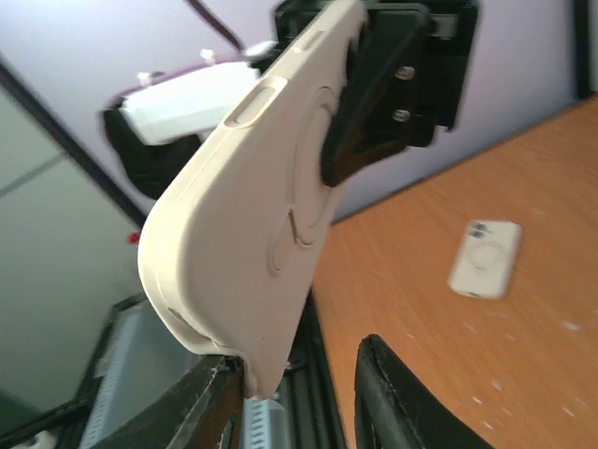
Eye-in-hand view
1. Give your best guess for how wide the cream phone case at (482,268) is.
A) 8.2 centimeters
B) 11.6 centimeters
A) 8.2 centimeters
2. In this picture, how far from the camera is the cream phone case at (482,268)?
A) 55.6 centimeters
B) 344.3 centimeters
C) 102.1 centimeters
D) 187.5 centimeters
A) 55.6 centimeters
